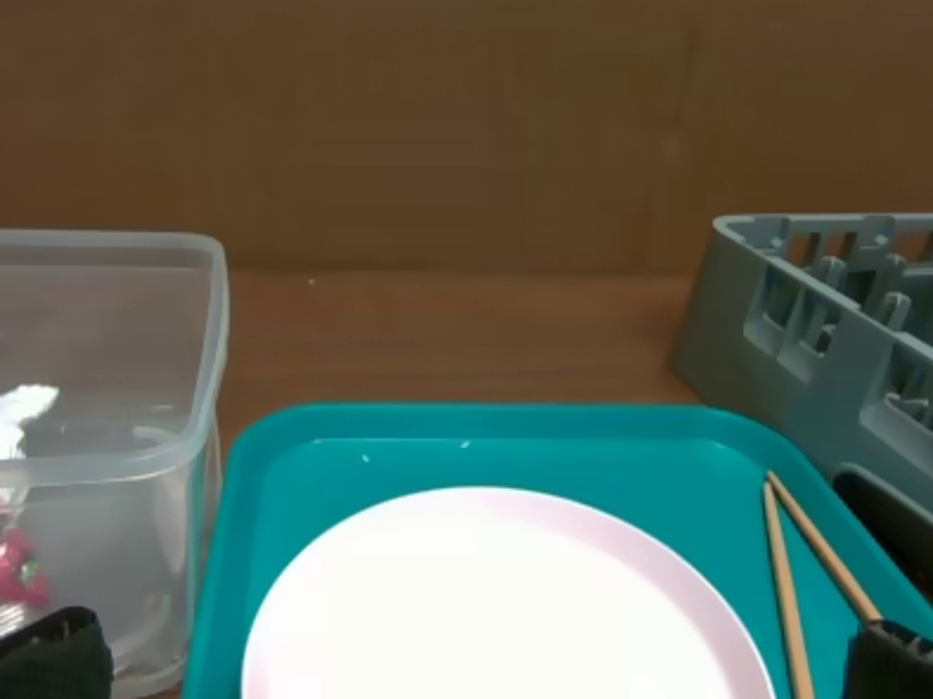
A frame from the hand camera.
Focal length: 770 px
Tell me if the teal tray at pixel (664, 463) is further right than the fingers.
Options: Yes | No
Yes

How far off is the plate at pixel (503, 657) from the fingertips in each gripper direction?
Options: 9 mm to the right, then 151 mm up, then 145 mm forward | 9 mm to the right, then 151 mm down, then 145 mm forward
9 mm to the right, then 151 mm down, then 145 mm forward

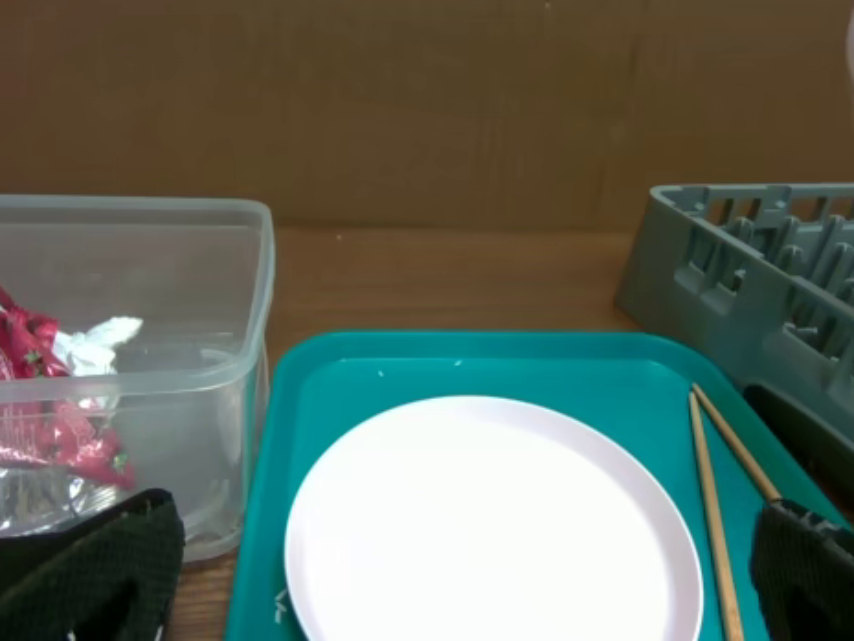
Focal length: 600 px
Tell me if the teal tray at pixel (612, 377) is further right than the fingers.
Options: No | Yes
Yes

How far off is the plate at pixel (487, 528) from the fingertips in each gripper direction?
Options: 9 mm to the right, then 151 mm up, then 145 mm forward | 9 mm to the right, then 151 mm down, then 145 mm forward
9 mm to the right, then 151 mm down, then 145 mm forward

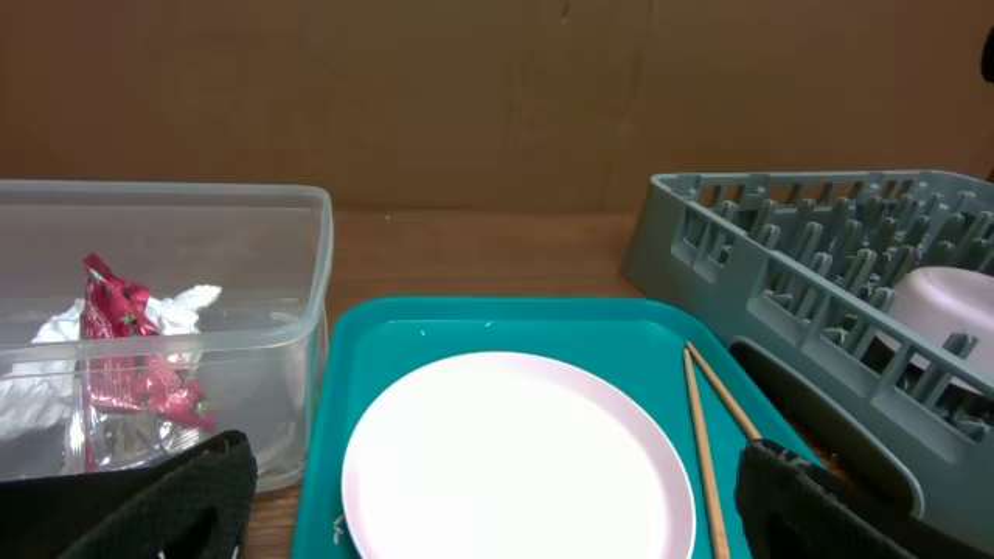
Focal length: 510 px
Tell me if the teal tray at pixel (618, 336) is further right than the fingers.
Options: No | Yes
Yes

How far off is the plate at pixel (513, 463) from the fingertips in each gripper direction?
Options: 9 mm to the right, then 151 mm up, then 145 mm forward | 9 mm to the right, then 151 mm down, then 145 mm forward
9 mm to the right, then 151 mm down, then 145 mm forward

